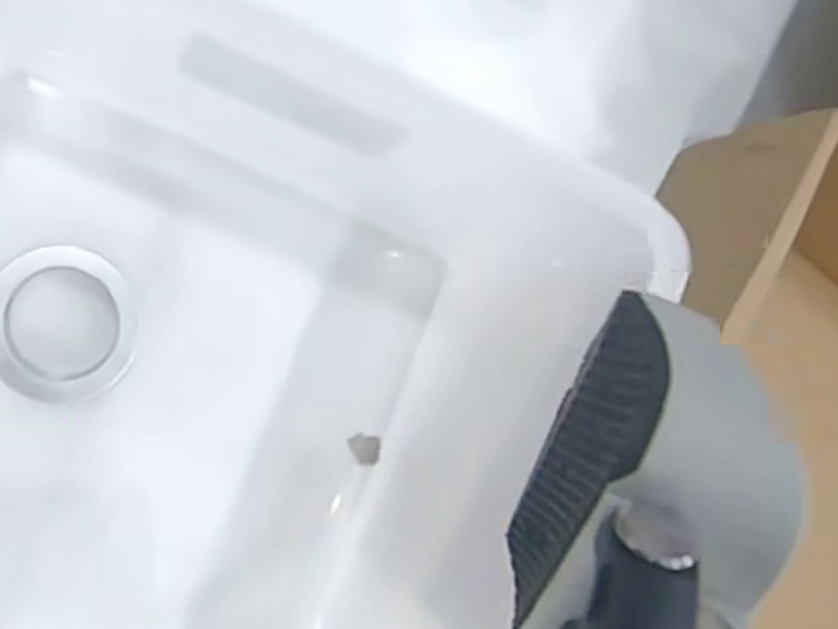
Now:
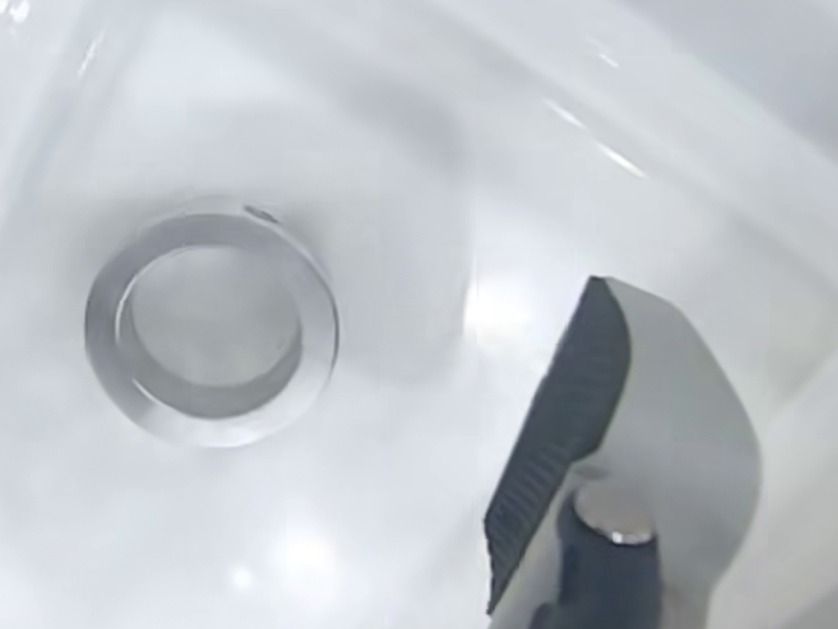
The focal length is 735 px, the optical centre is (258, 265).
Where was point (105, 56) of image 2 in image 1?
out of view
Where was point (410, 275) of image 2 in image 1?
[180, 283]
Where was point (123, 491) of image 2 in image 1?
[9, 473]
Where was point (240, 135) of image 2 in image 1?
[63, 211]
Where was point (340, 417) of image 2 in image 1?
[153, 386]
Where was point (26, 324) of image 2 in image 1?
out of view
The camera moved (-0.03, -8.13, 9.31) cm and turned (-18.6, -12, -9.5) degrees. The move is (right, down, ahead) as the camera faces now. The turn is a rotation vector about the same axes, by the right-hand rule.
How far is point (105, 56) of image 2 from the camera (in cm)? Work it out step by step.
Same point in image 1: out of view, so can't triangulate
Depth ≈ 14.7 cm
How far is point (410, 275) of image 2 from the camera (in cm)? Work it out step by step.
Same point in image 1: (180, 283)
Lens distortion: small
Corrected for the turn = (180, 283) rotated by (18.6, 12, 9.5) degrees = (354, 37)
Shift in y = 37 - 275 = -238 px
Pixels from centre = 37 - 265 = -228 px
Depth = (focal length × move down - pixels from centre × move ahead) / shift = (735 × (-8.13) - (-228) × 9.31) / (-238) = (-5975.55 - (-2122.68)) / (-238) = -3852.87 / (-238) = 16.2 cm
